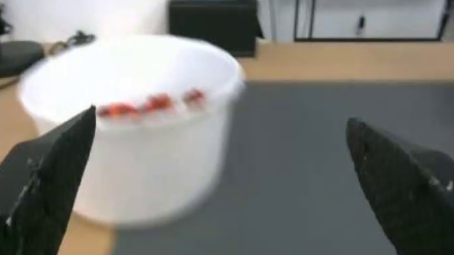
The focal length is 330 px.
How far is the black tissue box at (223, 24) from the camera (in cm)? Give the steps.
True size: about 19.3 cm
Opposite edges: (168, 23), (258, 25)
Size in the image = sqrt((258 - 168)^2 + (25 - 23)^2) = 90 px
Distance = focal length * true size / size in the image = 330 * 19.3 / 90 = 70.8 cm
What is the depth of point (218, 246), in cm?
30.0
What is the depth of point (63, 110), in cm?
37.6
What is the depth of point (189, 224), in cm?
32.0
